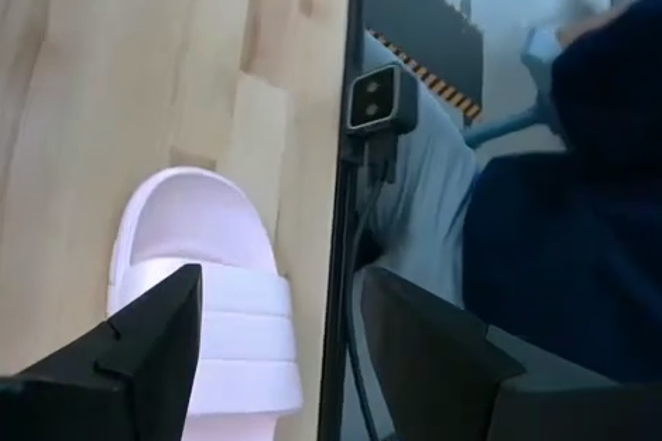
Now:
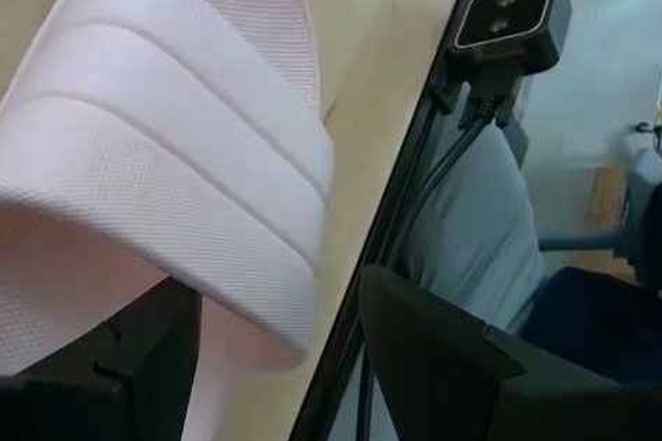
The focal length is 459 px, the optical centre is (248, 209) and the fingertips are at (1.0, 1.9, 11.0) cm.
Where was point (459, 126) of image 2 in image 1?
[368, 183]
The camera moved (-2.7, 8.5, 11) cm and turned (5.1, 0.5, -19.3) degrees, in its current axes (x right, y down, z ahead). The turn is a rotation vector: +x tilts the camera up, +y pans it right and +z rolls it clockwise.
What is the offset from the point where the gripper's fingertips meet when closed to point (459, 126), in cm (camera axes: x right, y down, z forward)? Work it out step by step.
Match in image 1: (368, 183)
Lens distortion: small
Corrected for the turn = (368, 183) rotated by (-5.1, -0.5, 19.3) degrees = (359, 264)
Disparity in y = 264 - 126 = 138 px
Pixels from centre = 264 - 209 = 55 px
Depth = (focal length * move down - pixels from centre * move ahead) / disparity = (459 * 8.5 - 55 * 11) / 138 = (3901.5 - 605) / 138 = 3296.5 / 138 = 23.9 cm
Right of the camera = (x - centre x) * depth / focal length = (459 - 248) * 23.9 / 459 = 11.0 cm
Down from the camera = (y - centre y) * depth / focal length = (126 - 209) * 23.9 / 459 = -4.3 cm
From the fingertips = (right, down, depth) - fingertips = (11.0, -4.3, 23.9) - (1.0, 1.9, 11.0) = (10.0, -6.2, 12.9) cm
Is that point where the fingertips would close? no
